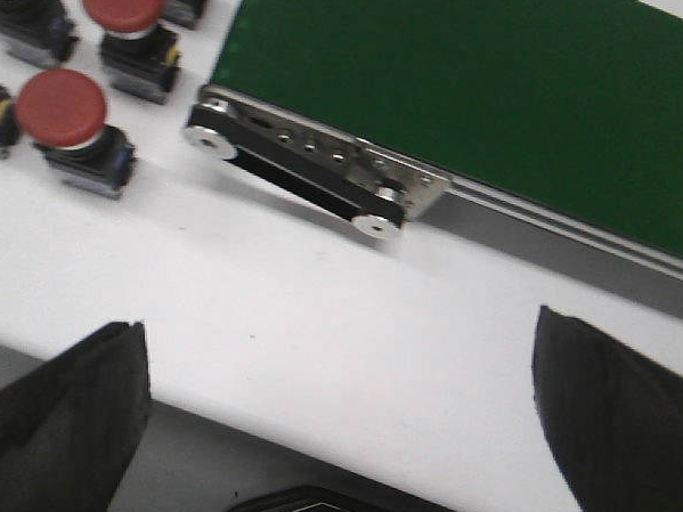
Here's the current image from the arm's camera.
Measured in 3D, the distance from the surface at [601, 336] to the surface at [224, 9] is 33.8 centimeters.
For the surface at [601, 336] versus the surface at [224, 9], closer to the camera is the surface at [601, 336].
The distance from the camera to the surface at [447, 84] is 29.0 centimeters.
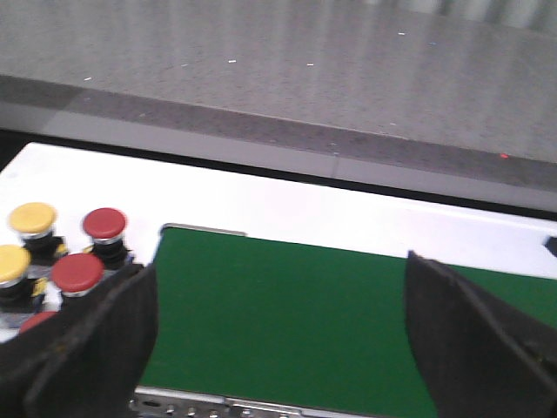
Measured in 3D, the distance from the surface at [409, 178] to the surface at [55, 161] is 46.6 centimeters.
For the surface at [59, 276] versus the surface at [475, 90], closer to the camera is the surface at [59, 276].
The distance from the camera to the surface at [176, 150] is 58.0 centimeters.
